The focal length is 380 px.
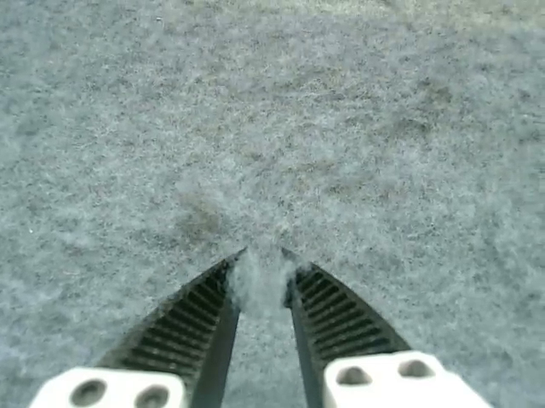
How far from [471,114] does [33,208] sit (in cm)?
20.3

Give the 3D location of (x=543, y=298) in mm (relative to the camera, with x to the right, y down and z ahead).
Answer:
(112, 40, 159)

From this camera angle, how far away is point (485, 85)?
7.59 inches

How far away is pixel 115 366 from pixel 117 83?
0.471 ft

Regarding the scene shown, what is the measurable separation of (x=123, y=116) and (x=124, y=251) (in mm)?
64

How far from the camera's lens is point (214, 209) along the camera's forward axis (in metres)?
0.17

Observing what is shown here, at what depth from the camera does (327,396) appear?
7.4cm

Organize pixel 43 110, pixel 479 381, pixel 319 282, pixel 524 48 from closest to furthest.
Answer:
pixel 319 282 < pixel 479 381 < pixel 43 110 < pixel 524 48

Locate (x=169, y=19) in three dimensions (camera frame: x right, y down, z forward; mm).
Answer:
(-53, -93, 196)

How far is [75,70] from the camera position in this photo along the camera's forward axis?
0.18 m

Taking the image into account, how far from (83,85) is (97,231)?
73 mm

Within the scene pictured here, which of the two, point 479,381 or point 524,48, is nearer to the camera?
point 479,381

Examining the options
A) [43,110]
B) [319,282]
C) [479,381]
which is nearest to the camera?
[319,282]

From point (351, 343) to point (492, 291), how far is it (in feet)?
0.33

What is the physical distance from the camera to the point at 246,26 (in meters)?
0.20

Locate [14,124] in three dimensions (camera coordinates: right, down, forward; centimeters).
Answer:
(-11.6, -3.5, 17.4)

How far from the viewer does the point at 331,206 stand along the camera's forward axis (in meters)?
0.17

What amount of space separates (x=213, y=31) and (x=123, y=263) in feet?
0.40

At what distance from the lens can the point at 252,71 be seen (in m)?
0.19

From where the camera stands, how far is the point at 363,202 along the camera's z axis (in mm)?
169

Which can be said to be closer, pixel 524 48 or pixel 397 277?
pixel 397 277

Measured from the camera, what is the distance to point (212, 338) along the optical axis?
0.09 m

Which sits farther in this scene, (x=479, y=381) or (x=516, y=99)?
(x=516, y=99)
